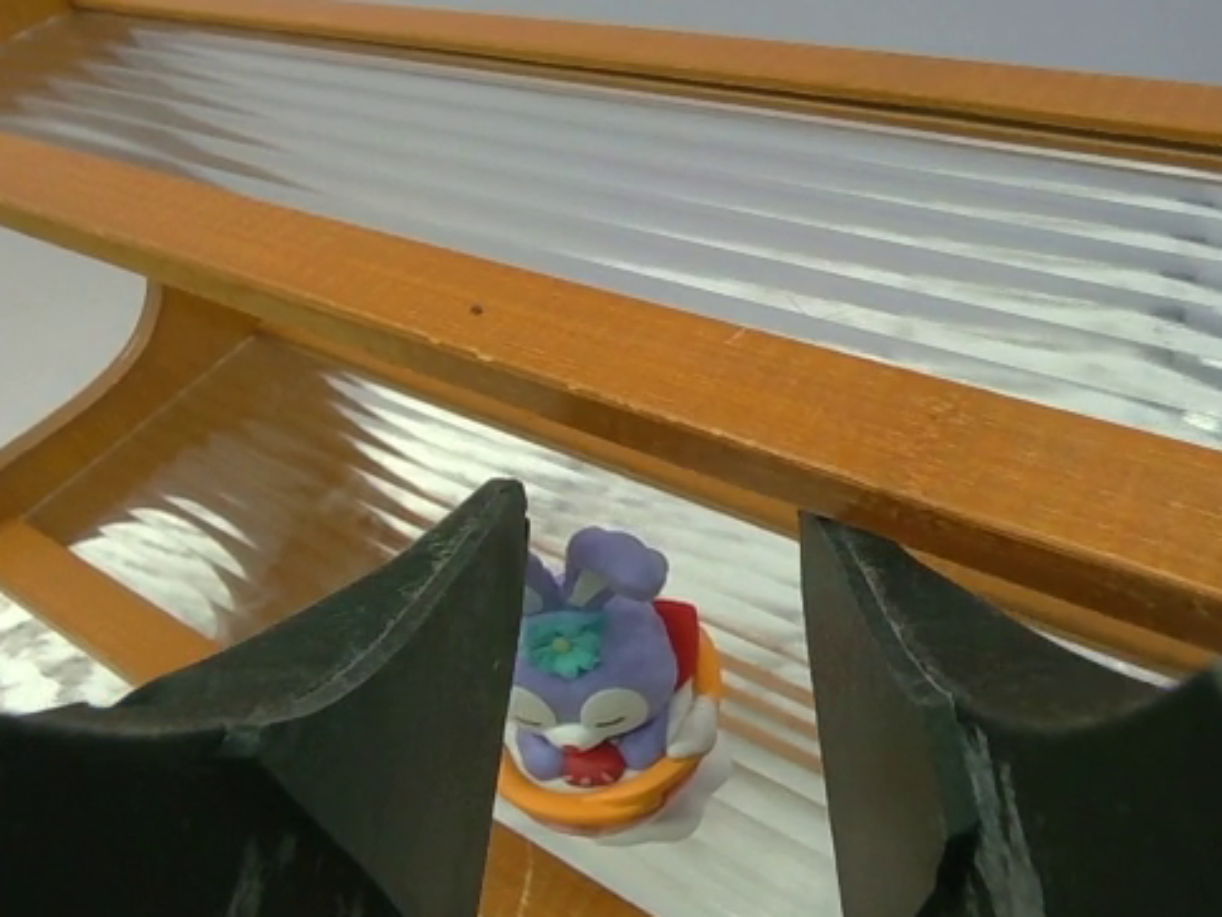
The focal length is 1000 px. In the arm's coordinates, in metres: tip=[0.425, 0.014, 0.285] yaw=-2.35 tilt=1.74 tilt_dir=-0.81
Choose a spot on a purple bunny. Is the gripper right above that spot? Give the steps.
Purple bunny: at (597, 665)
Where the gripper would land: (660, 505)
Error right in the picture ≈ -0.023 m
Error up in the picture ≈ 0.004 m
Picture right, in the arm's axes = (cos(yaw), sin(yaw)) = (cos(-2.35), sin(-2.35)) = (-0.703, -0.711)
Picture up, in the arm's axes = (-sin(yaw), cos(yaw)) = (0.711, -0.703)
Move = error right · picture right + error up · picture up = -0.023 · (-0.703, -0.711) + 0.004 · (0.711, -0.703) = (0.019, 0.014) m
Goal = tip + move = (0.425, 0.014) + (0.019, 0.014) = (0.444, 0.028) m
Length of the move = √(0.019² + 0.014²) = 0.024 m
Lined up (within 0.02 m)? 0.024 ≥ 0.02, so no
